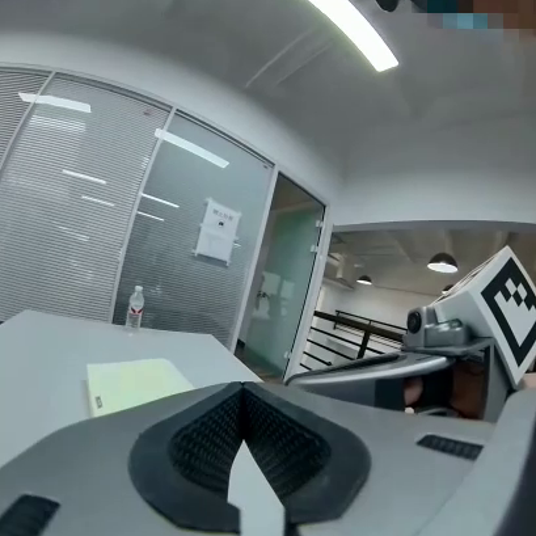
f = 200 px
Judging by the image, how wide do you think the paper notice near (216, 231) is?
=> 31cm
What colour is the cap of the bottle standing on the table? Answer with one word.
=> White
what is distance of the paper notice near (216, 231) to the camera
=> 158cm
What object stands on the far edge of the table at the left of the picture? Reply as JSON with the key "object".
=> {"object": "bottle"}
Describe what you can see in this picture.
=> Your gripper reaches over a pale table with a yellowish pad and a clear bottle, in front of a glass partition with blinds and an open glass door, while another device bearing a black-and-white marker is at the right.
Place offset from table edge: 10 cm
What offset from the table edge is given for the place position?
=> 10 cm
